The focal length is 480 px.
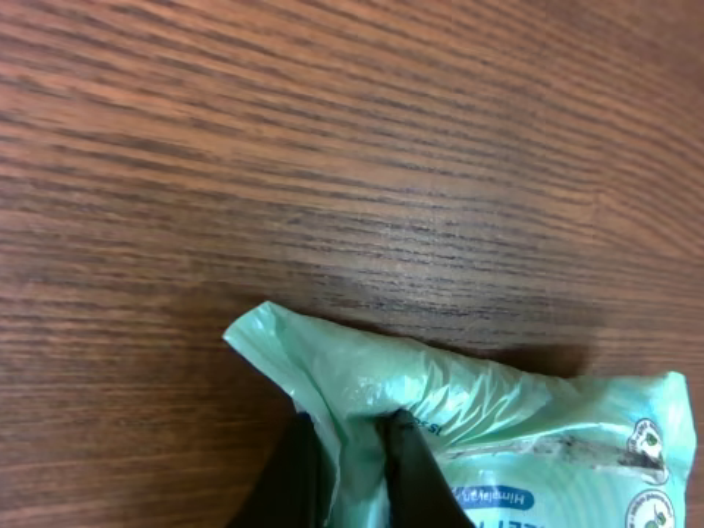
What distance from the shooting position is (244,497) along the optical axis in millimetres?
98

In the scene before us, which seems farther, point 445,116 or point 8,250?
point 445,116

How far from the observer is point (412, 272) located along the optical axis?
10.4 cm

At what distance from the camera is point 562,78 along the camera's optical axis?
112 mm

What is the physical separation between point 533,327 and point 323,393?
2.54 inches

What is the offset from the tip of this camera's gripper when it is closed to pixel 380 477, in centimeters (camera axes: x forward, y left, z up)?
(-1.0, -0.5, -0.4)

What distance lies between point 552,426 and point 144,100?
10.6cm

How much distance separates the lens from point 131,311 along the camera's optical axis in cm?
8.0

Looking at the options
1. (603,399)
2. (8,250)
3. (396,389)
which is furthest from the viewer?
(603,399)

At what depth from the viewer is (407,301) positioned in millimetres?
105

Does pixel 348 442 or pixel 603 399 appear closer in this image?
pixel 348 442

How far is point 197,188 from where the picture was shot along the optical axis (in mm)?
81

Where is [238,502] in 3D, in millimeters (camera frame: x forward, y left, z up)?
(97, 23, -49)

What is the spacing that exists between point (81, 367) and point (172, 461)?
0.082ft

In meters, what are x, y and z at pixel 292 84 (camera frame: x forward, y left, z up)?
(0.085, 0.011, 0.032)

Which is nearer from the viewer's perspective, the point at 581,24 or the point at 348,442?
the point at 348,442

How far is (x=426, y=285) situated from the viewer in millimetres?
107

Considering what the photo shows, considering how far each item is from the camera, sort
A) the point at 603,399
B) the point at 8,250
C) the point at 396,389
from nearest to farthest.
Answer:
the point at 8,250 → the point at 396,389 → the point at 603,399

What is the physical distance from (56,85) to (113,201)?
18 millimetres

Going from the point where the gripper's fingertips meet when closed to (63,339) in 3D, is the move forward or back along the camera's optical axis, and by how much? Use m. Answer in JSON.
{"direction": "back", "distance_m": 0.018}

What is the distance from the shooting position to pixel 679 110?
0.135m

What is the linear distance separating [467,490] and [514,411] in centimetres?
2.1

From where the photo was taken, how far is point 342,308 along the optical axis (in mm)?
99

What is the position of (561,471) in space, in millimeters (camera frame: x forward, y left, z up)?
(106, -47, -46)

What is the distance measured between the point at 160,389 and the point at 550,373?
10.2 centimetres

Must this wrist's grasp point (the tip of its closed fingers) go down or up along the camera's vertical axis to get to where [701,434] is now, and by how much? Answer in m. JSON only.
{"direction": "down", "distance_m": 0.031}

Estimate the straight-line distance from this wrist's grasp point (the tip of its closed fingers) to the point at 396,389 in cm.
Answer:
1.3
